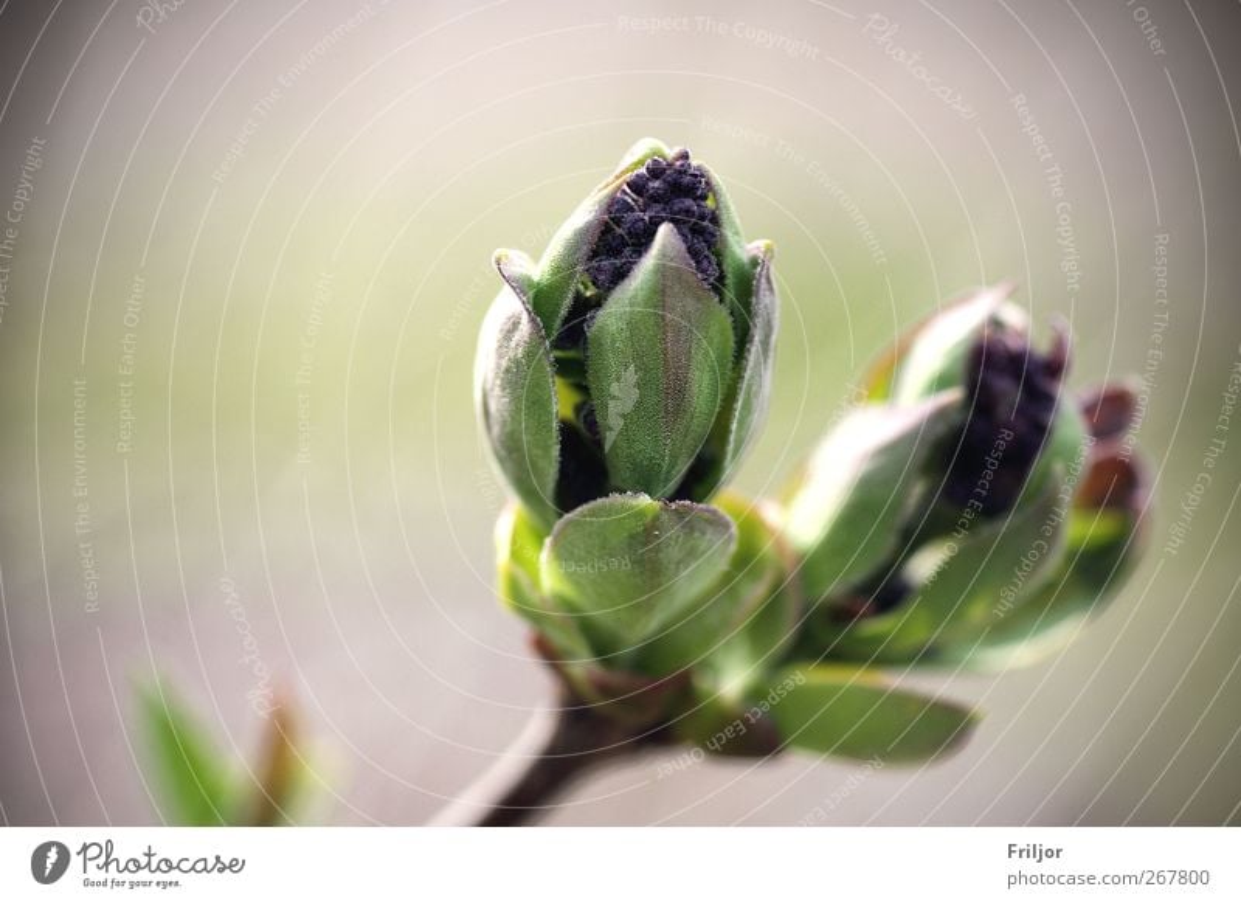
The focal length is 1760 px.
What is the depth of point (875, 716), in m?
0.10
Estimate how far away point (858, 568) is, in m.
0.10
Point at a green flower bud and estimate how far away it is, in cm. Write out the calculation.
Position in the image: (630, 345)
Opposite edges: (546, 525), (708, 171)
Span in pixels = √((708 − 546)² + (525 − 171)²) = 389 px
Actual span ≈ 1.8 cm
Depth = focal length × actual span / span in pixels = 1760 × 1.8 / 389 = 8.1 cm
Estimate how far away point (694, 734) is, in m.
0.10
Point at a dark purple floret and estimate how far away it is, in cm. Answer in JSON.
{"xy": [1004, 419], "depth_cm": 9.6}
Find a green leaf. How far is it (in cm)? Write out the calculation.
Position in the image: (658, 370)
Opposite edges: (646, 491), (670, 224)
Span in pixels = √((670 − 646)² + (491 − 224)²) = 268 px
Actual span ≈ 1.2 cm
Depth = focal length × actual span / span in pixels = 1760 × 1.2 / 268 = 7.9 cm
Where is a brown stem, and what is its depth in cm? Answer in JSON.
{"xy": [563, 762], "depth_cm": 9.7}
